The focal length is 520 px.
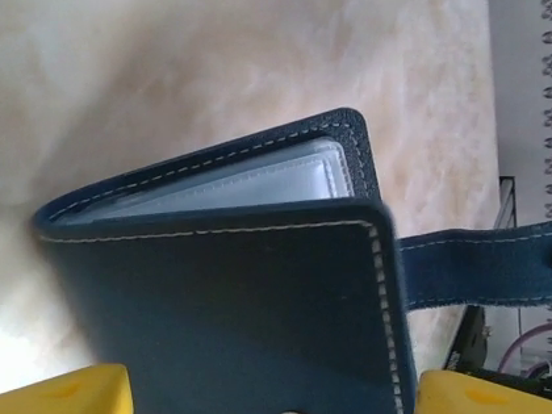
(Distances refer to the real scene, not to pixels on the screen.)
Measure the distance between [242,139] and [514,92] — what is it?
21.61 inches

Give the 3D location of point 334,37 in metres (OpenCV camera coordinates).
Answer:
(0.026, -0.075, 0.229)

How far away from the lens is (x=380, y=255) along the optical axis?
0.086 metres

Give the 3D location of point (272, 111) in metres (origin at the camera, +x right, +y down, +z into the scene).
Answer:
(-0.001, -0.035, 0.191)

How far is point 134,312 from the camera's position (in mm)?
112

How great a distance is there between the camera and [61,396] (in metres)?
0.077

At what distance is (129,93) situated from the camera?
0.135 m

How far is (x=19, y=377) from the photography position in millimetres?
113

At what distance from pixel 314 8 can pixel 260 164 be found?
4.85 inches

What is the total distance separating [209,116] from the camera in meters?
0.163

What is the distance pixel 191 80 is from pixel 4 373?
92 mm

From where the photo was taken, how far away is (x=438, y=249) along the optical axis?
13.0 cm

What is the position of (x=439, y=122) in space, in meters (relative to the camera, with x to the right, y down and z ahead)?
(0.116, -0.060, 0.368)

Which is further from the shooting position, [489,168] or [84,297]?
[489,168]

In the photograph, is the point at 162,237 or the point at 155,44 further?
the point at 155,44

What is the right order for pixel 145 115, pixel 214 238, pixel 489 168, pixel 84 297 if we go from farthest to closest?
pixel 489 168 → pixel 145 115 → pixel 84 297 → pixel 214 238

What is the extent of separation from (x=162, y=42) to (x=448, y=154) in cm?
29.6

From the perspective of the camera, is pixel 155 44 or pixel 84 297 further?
pixel 155 44

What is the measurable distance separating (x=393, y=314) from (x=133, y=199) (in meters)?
0.062

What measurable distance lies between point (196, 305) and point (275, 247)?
0.080 feet

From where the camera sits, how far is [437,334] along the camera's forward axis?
1.273ft

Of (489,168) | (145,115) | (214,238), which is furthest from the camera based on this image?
(489,168)

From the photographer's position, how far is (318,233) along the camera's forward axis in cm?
8.7
